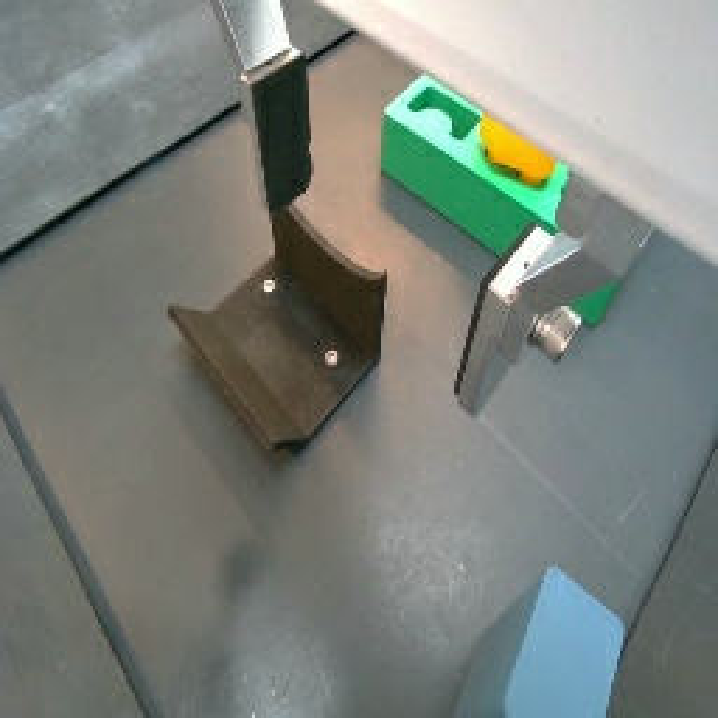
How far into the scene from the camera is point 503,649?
7.67 inches

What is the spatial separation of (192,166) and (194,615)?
1.074ft

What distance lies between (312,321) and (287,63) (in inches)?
8.88

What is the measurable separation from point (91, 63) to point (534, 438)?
59.0 centimetres

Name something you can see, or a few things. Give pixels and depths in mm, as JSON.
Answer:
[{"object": "fixture", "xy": [281, 351], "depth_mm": 339}, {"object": "block", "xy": [450, 175], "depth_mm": 387}]

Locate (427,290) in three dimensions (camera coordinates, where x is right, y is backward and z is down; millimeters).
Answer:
(66, -376, -44)

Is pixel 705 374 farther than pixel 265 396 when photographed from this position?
Yes

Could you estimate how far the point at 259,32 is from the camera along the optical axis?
0.412ft

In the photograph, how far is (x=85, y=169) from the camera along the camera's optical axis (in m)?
0.44

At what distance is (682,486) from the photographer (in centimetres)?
30.1

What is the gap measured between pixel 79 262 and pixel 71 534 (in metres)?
0.19

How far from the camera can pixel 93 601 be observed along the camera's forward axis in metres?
0.27

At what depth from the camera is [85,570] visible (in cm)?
27.6

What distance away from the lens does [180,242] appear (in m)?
0.40

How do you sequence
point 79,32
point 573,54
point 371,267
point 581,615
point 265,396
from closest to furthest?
1. point 573,54
2. point 581,615
3. point 265,396
4. point 371,267
5. point 79,32

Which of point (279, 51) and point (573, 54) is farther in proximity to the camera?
point (279, 51)

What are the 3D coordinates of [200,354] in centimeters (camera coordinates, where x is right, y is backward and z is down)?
(-10.4, -30.3, -0.2)

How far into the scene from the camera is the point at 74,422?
1.052 ft
